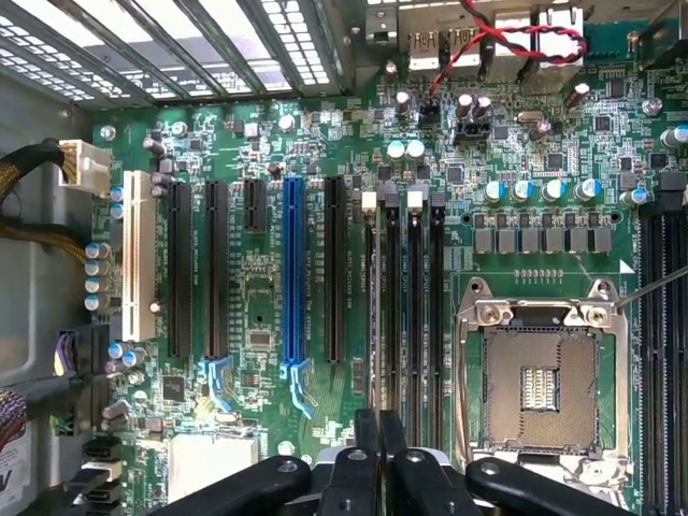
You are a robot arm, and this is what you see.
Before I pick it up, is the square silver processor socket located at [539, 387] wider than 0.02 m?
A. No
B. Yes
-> B
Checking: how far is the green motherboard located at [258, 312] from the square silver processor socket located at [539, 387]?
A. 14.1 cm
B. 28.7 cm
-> A
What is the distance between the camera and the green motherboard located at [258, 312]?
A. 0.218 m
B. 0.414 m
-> A
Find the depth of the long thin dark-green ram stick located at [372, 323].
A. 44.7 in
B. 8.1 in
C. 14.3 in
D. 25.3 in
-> B
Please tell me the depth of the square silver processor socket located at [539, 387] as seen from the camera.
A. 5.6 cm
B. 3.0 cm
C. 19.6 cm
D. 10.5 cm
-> C
